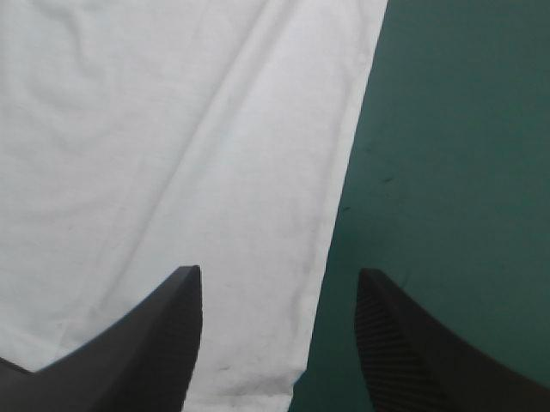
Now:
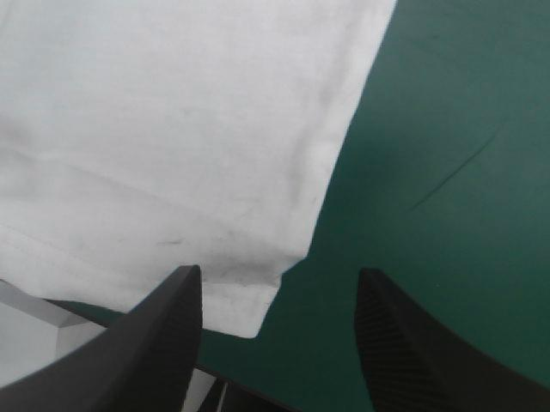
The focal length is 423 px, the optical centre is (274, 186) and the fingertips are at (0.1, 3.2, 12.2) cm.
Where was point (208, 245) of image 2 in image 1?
[245, 368]
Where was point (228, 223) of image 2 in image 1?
[257, 352]
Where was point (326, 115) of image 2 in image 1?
[308, 280]
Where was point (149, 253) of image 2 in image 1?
[211, 377]
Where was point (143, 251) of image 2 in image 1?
[206, 376]
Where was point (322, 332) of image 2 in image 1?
out of view
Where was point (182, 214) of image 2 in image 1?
[229, 349]
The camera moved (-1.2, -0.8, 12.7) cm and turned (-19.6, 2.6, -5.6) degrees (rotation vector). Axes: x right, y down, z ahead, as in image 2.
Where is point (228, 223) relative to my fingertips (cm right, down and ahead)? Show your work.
Match in image 1: (257, 352)
Lens distortion: small, but the shift is too small to rely on once the turn is undone
Depth ≈ 16.8 cm
Right of the camera = (x − centre x) × depth ÷ focal length = (228 − 274) × 16.8 ÷ 423 = -1.8 cm
Down from the camera = (y − centre y) × depth ÷ focal length = (223 − 186) × 16.8 ÷ 423 = 1.5 cm
Offset = (right, down, depth) − fingertips = (-1.8, 1.5, 16.8) − (0.1, 3.2, 12.2) = (-1.9, -1.7, 4.6) cm
Between the fingers? no
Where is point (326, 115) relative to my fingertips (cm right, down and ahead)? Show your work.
Match in image 1: (308, 280)
Lens distortion: small
With the camera's turn undone = (308, 280) rotated by (19.6, -2.6, 5.6) degrees = (286, 136)
Shift in x = 286 − 326 = -40 px
Pixels from centre = 286 − 274 = 12 px
Depth = (focal length × move right − pixels from centre × move ahead) ÷ shift = (423 × (-1.2) − 12 × 12.7) ÷ (-40) = (-507.6 − 152.4) ÷ (-40) = -660 ÷ (-40) = 16.5 cm
Right of the camera = (x − centre x) × depth ÷ focal length = (326 − 274) × 16.5 ÷ 423 = 2.0 cm
Down from the camera = (y − centre y) × depth ÷ focal length = (115 − 186) × 16.5 ÷ 423 = -2.8 cm
Offset = (right, down, depth) − fingertips = (2.0, -2.8, 16.5) − (0.1, 3.2, 12.2) = (1.9, -6.0, 4.3) cm
Between the fingers? no
